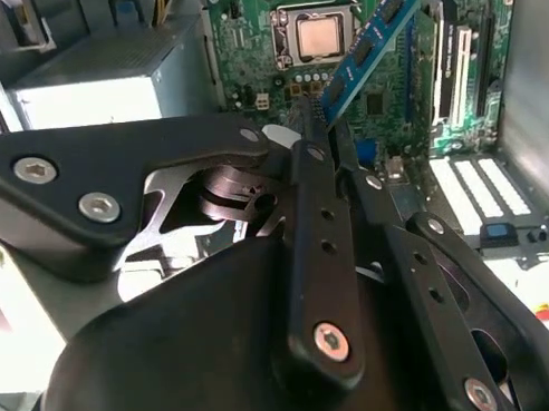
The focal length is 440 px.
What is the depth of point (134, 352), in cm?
5.9
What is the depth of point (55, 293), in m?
0.070
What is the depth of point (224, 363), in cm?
6.4
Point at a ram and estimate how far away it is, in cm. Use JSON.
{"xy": [389, 7], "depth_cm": 15.9}
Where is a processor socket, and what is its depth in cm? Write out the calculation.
Position in the image: (315, 37)
Edge pixels: (312, 7), (314, 62)
Span in pixels = sqrt((314 - 312)^2 + (62 - 7)^2) = 55 px
Real span: about 4.5 cm
Distance = focal length * real span / span in pixels = 440 * 4.5 / 55 = 36.0 cm
